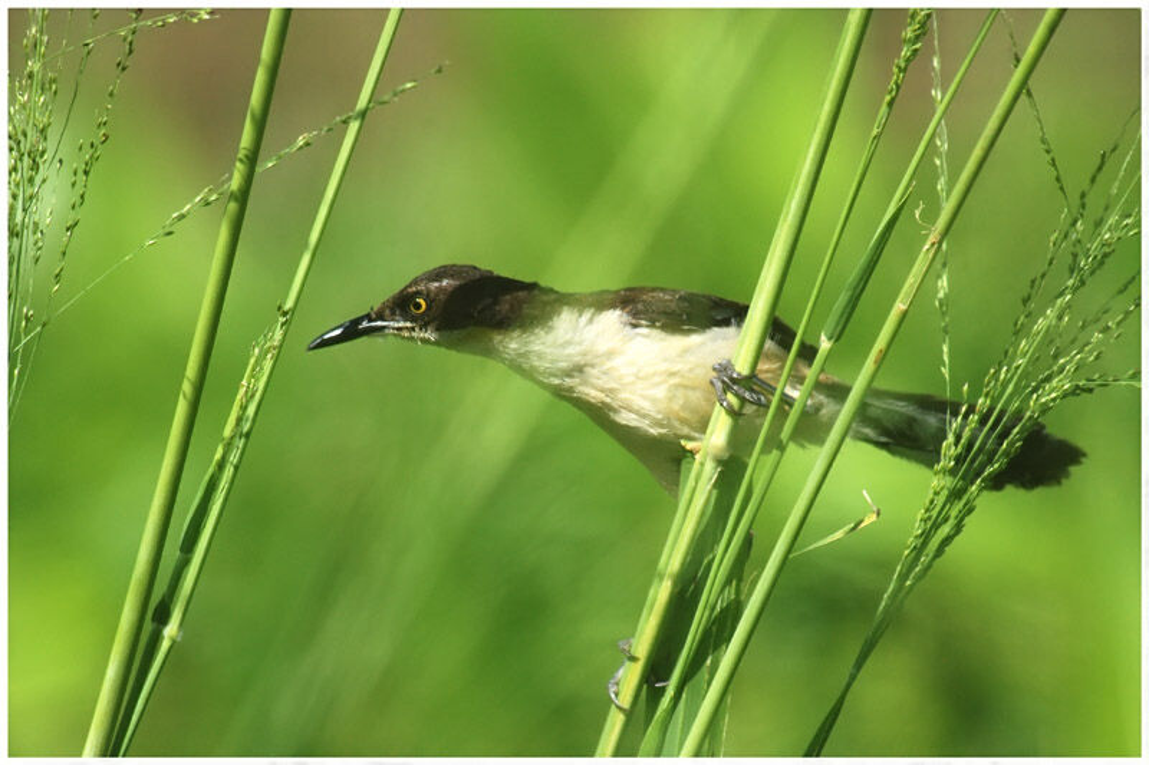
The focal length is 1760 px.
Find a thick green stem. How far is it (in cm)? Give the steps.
Position in the image: (746, 360)
Edge pixels: (608, 751), (861, 10)
Span in pixels = sqrt((861 - 608)^2 + (751 - 10)^2) = 783 px
Actual span ≈ 18.4 cm
Distance from the camera = focal length * actual span / span in pixels = 1760 * 18.4 / 783 = 41.4 cm
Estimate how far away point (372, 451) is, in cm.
59.5
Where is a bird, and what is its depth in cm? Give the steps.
Position in the image: (664, 368)
Edge pixels: (325, 333), (1072, 465)
Span in pixels = sqrt((1072 - 325)^2 + (465 - 333)^2) = 759 px
Actual span ≈ 22.7 cm
Distance from the camera = focal length * actual span / span in pixels = 1760 * 22.7 / 759 = 52.6 cm
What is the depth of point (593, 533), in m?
0.584
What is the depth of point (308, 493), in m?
0.602
